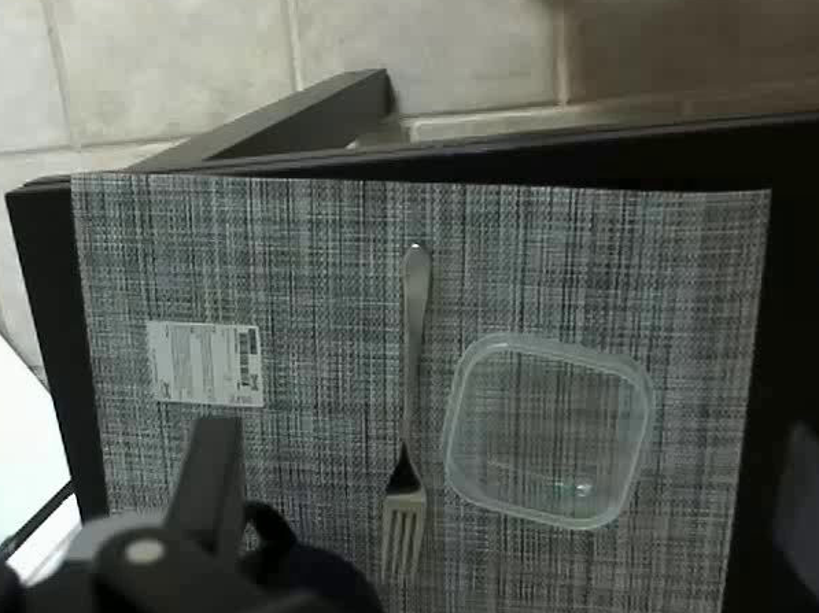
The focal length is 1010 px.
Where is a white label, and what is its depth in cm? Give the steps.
Pixel: (206, 362)
Edges: (150, 364), (262, 364)
Size in the image = 262 - 150 = 112 px
True size: about 6.2 cm
Depth = focal length * true size / size in the image = 1010 * 6.2 / 112 = 55.9 cm
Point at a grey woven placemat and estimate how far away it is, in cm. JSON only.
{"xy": [324, 262], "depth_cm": 48.8}
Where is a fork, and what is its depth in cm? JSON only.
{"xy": [409, 398], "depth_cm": 49.9}
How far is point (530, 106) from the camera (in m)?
1.097
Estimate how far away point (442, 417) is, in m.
0.501
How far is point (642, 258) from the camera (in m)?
0.447
